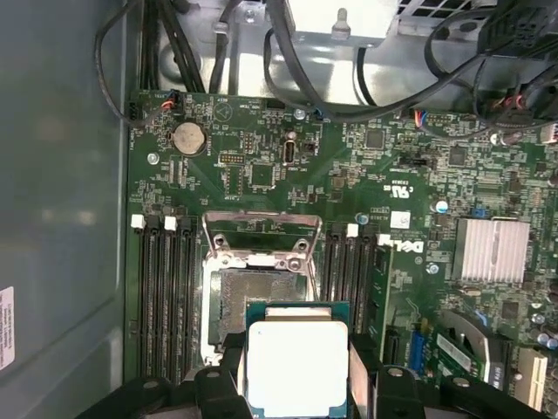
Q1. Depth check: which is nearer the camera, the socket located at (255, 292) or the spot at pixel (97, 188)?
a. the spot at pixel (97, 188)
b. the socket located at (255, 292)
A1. a

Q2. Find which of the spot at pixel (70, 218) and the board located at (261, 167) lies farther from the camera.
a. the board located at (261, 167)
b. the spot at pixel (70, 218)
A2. a

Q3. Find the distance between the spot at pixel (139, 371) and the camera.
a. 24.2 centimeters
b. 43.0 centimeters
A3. a

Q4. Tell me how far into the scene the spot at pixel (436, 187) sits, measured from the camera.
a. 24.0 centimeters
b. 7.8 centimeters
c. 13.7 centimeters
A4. a

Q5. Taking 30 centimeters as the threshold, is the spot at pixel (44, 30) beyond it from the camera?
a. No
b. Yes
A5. a

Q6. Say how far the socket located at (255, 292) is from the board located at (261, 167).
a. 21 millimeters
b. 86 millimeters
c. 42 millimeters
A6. b

